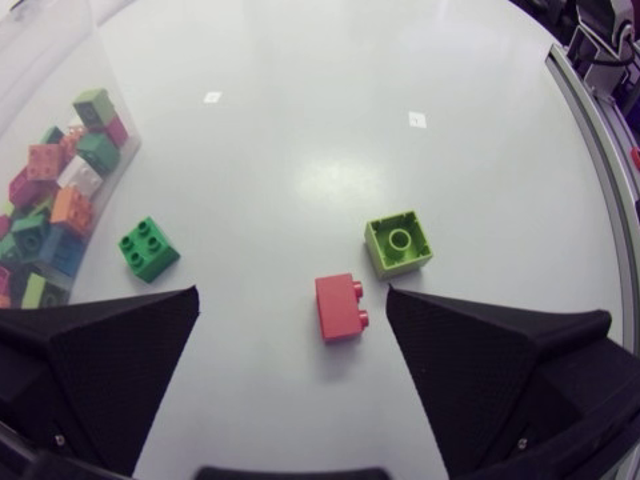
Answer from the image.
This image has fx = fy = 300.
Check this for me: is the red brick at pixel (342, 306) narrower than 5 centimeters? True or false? True
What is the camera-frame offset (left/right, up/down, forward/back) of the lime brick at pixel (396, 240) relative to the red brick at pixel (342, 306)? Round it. Right by 4 centimeters; up by 3 centimeters; forward by 3 centimeters
